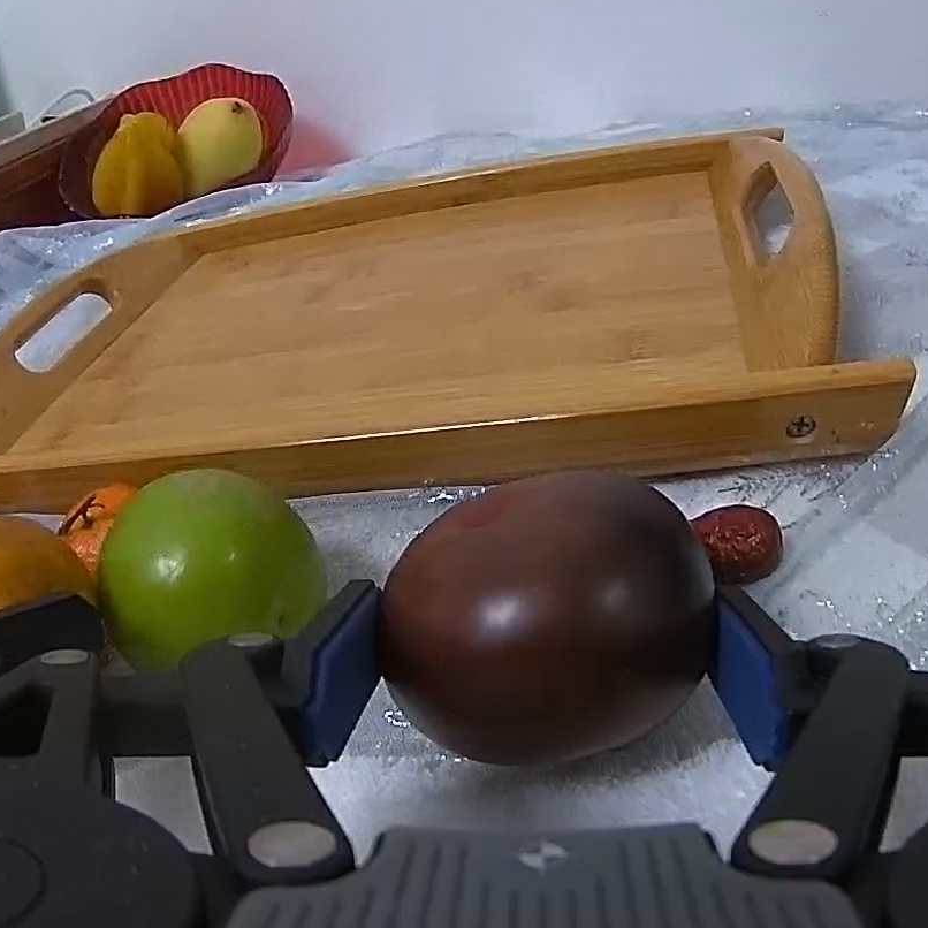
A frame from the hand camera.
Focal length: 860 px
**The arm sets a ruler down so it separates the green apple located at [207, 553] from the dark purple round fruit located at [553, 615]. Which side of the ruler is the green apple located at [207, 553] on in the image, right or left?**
Left

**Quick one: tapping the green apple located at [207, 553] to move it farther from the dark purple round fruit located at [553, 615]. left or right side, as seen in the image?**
Right

